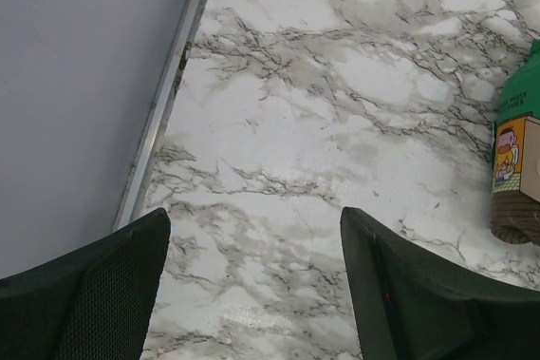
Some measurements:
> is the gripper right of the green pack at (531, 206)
no
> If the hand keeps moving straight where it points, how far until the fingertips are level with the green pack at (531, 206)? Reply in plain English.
In the pointing direction, the distance still to close between the jaws and the green pack at (531, 206) is 63 millimeters.
